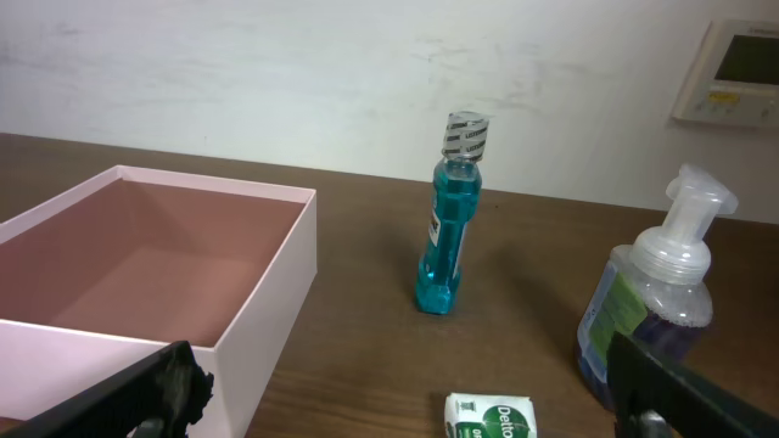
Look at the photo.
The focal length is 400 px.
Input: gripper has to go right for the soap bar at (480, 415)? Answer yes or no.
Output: Yes.
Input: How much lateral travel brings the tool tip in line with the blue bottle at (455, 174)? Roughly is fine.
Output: It's 5 centimeters to the right.
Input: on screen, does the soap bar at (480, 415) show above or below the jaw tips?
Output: The soap bar at (480, 415) appears below the jaw tips in the photo.
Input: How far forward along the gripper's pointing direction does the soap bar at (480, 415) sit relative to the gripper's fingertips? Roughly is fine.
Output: 10 centimeters or so.
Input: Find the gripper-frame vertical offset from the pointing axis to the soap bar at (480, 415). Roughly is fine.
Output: Go 14 centimeters down.
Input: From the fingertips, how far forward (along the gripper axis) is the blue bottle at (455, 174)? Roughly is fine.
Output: 21 centimeters or so.
